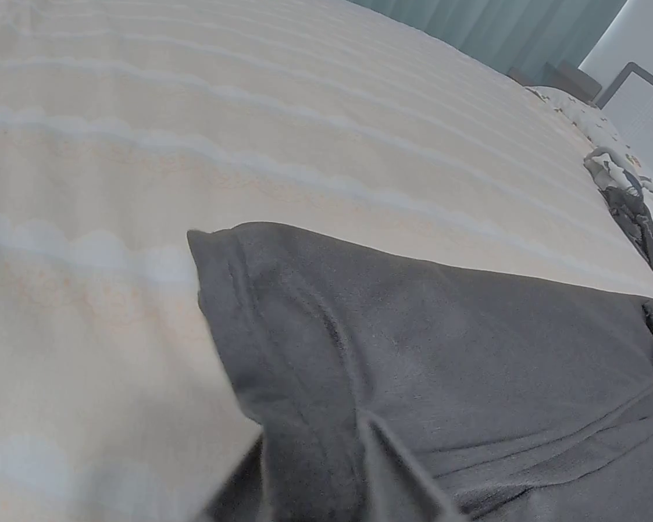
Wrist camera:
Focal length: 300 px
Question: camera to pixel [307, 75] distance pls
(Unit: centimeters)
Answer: 26.0 centimeters

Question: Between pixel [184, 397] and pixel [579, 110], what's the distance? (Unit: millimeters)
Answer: 1484 millimeters

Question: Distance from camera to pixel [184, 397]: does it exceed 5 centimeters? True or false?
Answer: True

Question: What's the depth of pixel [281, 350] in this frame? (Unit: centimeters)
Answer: 11.3 centimeters

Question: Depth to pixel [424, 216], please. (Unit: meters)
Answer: 0.186 meters

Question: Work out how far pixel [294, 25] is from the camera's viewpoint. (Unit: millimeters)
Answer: 370 millimeters

